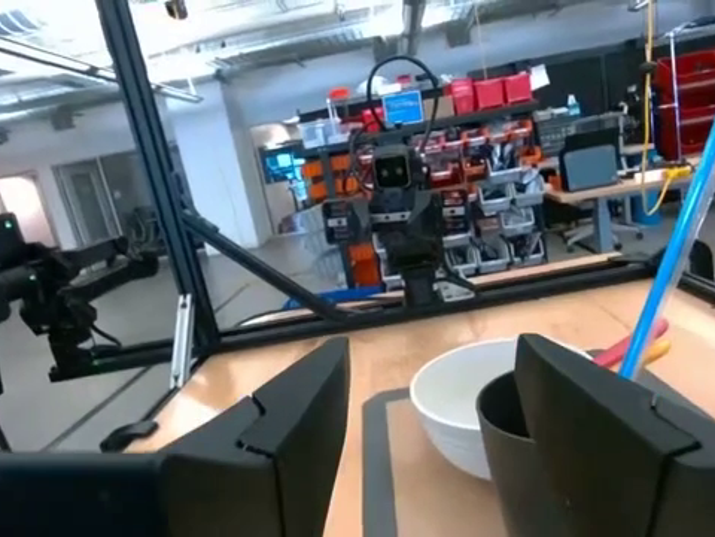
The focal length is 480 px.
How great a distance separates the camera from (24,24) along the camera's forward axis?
3.646m

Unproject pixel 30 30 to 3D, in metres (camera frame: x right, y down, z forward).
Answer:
(-2.431, -1.771, 3.727)

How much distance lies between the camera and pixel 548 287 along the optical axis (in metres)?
0.739

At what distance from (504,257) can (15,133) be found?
4953mm

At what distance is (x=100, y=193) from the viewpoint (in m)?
5.032

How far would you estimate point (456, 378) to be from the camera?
1.435 ft

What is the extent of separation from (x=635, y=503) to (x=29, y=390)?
3.978 metres

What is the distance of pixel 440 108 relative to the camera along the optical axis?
225.9 cm

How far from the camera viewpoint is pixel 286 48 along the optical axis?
4.881 metres

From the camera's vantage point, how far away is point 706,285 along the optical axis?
0.601m

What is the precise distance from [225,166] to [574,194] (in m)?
4.053

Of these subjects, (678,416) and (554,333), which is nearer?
(678,416)

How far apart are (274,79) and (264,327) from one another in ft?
15.952

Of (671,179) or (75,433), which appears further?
(75,433)

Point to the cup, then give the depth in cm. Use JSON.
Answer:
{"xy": [513, 466], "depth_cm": 21.5}

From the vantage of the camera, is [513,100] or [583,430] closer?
[583,430]

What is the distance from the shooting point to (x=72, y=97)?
16.097ft

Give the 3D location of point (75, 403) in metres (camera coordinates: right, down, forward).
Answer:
(-1.681, 0.805, 2.961)
